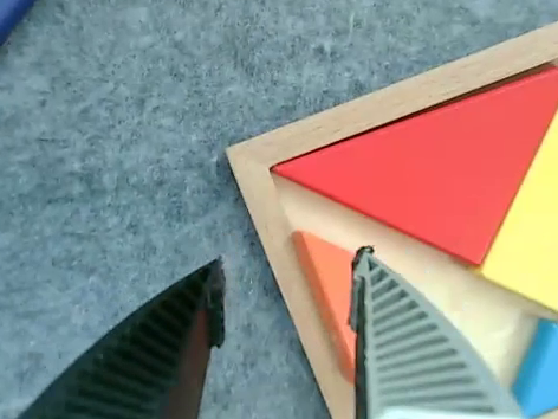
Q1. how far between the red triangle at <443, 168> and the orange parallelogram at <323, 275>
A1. around 0.047 metres

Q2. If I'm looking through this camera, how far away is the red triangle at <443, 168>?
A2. around 0.160 metres

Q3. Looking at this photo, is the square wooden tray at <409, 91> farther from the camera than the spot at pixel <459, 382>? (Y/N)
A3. Y

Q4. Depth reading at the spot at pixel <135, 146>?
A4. around 0.159 metres

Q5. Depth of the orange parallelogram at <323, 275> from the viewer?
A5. around 0.158 metres

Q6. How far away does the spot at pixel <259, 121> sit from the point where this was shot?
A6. around 0.163 metres

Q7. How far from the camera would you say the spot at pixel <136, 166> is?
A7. around 0.160 metres

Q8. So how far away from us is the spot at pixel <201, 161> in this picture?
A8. around 0.162 metres

